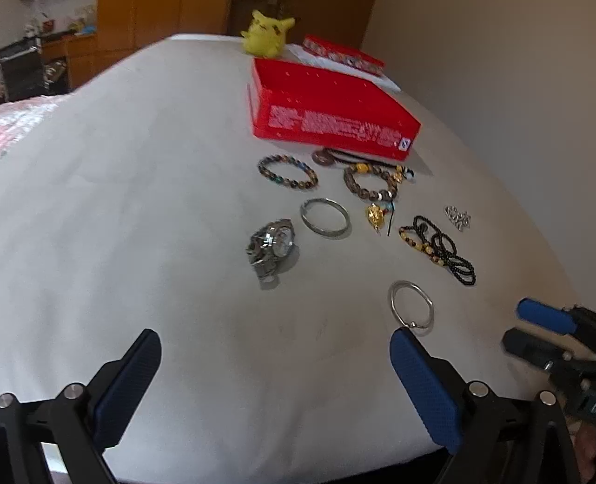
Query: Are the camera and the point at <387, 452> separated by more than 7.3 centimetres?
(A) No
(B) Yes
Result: B
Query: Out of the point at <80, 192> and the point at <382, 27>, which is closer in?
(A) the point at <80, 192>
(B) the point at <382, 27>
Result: A
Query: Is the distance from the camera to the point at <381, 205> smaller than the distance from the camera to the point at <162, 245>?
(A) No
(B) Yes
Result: A
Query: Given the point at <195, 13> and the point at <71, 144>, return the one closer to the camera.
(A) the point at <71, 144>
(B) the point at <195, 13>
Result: A
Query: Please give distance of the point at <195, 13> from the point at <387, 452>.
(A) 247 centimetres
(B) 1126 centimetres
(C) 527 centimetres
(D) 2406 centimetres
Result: A
